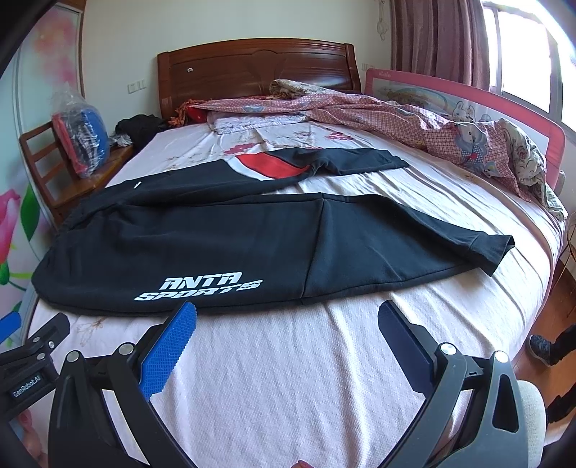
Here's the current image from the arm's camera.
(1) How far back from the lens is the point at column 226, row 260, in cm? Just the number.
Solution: 25.6
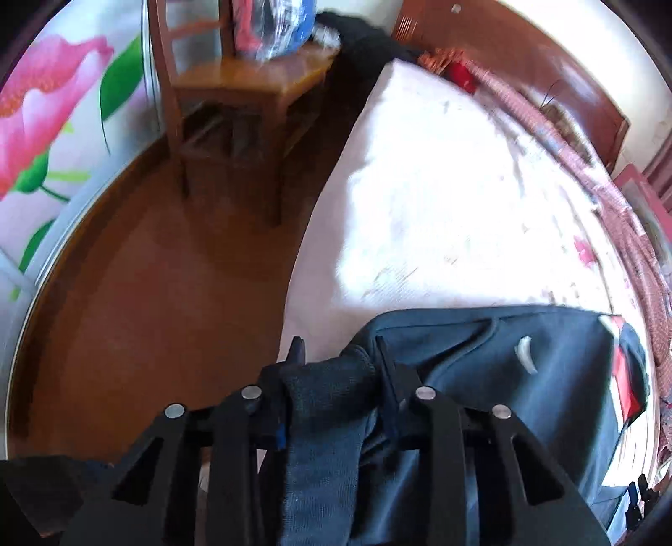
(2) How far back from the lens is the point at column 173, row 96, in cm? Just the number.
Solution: 41.4
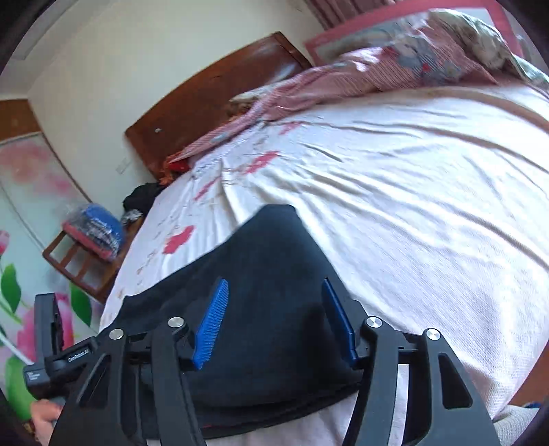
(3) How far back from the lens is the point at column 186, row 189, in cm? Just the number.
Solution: 86.1
